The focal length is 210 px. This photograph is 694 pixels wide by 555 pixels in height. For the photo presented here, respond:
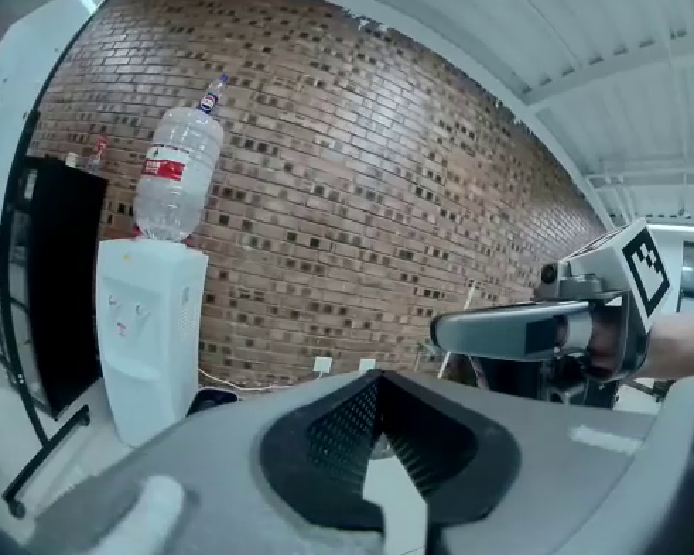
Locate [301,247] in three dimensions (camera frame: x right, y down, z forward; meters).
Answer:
(-0.211, -0.136, 0.988)

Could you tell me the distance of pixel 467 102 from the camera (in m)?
1.042

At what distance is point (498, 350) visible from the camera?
100 mm

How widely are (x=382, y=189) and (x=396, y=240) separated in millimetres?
275

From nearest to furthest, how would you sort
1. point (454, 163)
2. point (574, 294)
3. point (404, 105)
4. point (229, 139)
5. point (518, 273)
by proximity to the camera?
point (574, 294), point (229, 139), point (404, 105), point (454, 163), point (518, 273)

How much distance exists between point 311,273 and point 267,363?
0.512 meters

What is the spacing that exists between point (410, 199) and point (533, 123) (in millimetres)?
1638

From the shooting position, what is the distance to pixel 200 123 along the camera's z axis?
54.3 cm

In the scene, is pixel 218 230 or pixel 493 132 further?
pixel 493 132

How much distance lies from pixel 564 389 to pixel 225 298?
3.629 ft

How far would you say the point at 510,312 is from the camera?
0.328ft

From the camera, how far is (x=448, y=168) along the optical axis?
3.585ft

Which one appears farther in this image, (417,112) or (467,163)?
(467,163)

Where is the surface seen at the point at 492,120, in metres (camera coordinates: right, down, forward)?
(1.024, -1.153, 1.111)

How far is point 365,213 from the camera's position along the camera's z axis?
3.372 feet

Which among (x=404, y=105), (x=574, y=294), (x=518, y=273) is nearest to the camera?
(x=574, y=294)

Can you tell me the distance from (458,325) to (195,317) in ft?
3.098

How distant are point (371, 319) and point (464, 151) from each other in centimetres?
119.0

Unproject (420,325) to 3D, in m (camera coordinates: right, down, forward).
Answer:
(0.435, 0.294, 1.219)

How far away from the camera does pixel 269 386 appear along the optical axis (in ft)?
3.465

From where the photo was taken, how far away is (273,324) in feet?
3.326

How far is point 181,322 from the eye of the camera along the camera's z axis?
0.661 meters
